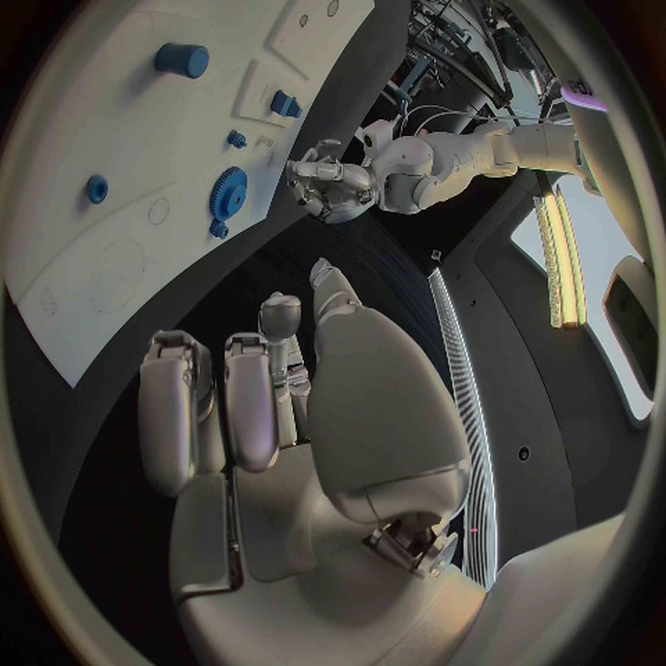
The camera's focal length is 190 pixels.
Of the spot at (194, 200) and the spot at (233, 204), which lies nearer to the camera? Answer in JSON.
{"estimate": "spot at (194, 200)"}
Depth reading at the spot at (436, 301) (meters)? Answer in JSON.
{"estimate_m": 2.48}
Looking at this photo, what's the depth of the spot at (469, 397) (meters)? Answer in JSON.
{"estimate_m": 1.37}
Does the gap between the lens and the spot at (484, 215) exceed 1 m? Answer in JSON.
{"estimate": true}
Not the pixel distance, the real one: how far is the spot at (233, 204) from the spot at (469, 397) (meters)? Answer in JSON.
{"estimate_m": 1.91}
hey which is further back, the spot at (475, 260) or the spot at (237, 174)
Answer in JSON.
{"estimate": "spot at (475, 260)"}
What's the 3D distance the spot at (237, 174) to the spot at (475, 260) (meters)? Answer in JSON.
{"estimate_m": 2.99}
